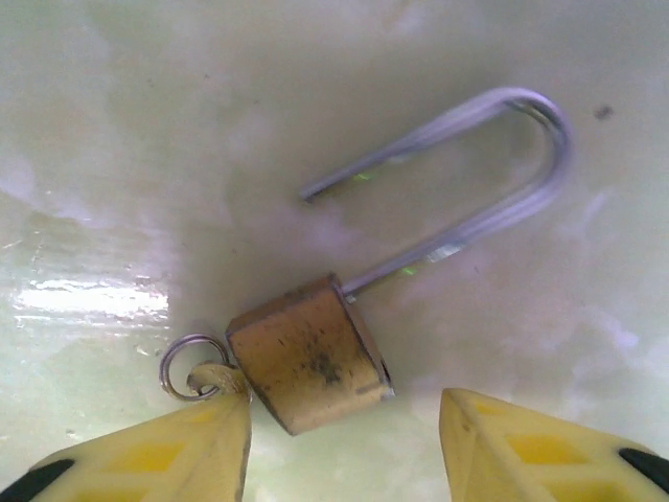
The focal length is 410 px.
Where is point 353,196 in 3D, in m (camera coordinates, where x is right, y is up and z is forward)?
(0.003, 0.012, 0.086)

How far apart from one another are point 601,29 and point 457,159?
0.037 m

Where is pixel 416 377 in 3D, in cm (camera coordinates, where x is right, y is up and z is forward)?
(2.0, -3.1, 10.2)

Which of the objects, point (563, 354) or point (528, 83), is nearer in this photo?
point (528, 83)

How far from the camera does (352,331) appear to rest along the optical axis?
83 millimetres

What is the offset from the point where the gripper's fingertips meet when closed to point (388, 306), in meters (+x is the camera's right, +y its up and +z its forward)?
(0.010, 0.024, 0.002)

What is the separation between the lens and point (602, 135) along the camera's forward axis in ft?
0.283

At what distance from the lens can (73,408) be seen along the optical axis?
9.7 cm

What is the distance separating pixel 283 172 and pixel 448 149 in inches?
1.36

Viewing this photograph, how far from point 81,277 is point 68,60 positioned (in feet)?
0.142

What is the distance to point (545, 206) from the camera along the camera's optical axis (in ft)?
0.297

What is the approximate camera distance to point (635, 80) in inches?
3.27

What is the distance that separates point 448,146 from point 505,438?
56 millimetres

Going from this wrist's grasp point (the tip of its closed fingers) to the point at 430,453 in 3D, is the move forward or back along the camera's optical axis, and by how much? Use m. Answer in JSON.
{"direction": "forward", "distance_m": 0.018}

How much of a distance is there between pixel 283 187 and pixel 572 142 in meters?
0.062

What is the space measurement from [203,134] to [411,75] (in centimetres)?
4.2

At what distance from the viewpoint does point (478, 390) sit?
0.105 m

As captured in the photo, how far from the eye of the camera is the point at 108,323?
9.1cm

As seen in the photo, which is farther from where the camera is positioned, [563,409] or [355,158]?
[563,409]

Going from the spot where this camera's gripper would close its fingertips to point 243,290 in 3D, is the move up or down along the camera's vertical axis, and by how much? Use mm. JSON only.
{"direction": "up", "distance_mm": 28}

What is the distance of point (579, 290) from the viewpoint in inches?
3.86

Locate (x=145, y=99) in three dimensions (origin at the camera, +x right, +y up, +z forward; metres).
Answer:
(-0.037, 0.029, 0.077)

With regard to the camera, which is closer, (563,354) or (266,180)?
(266,180)

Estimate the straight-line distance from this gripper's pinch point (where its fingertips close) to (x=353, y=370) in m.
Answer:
0.015

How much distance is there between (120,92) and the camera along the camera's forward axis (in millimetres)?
76
